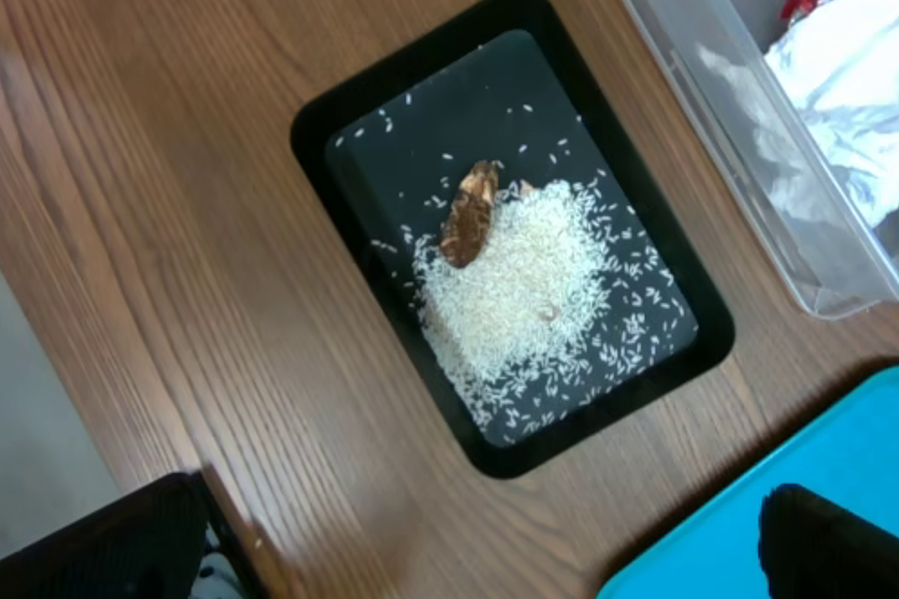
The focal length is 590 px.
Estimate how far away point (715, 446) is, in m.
0.40
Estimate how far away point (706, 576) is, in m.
0.40
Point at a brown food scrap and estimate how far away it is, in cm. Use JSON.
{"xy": [470, 213], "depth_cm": 38.7}
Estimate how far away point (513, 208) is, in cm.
40.1
